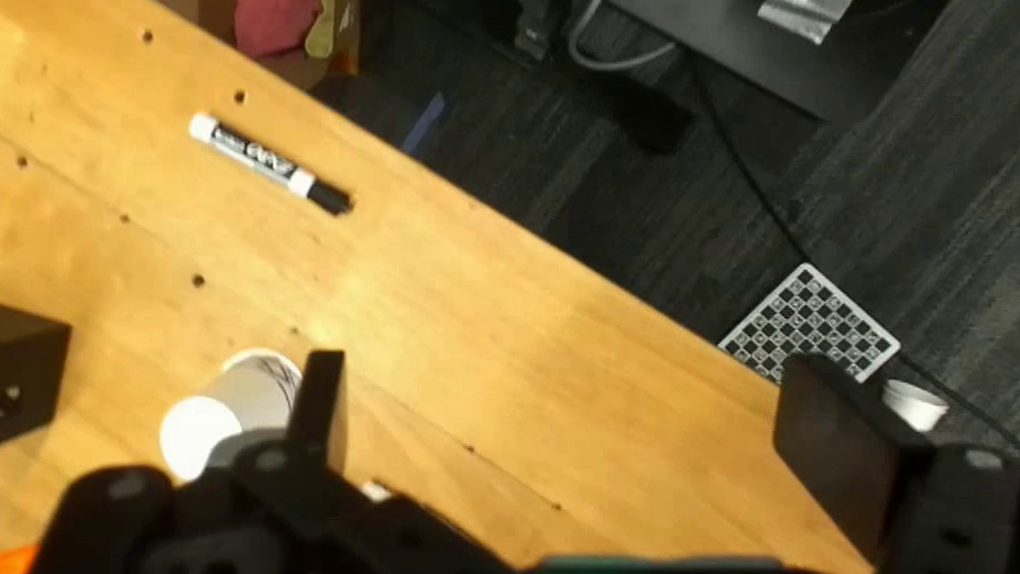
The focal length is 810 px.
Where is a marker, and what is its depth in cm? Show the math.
Location: (211, 132)
Opposite edges: (190, 120), (350, 209)
Apparent size = √((350 − 190)² + (209 − 120)²) = 183 px
Real size ≈ 12.6 cm
Depth = focal length × real size ÷ apparent size = 810 × 12.6 ÷ 183 = 55.8 cm
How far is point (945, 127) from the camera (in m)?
1.358
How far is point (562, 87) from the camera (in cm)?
148.4
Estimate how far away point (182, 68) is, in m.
0.553
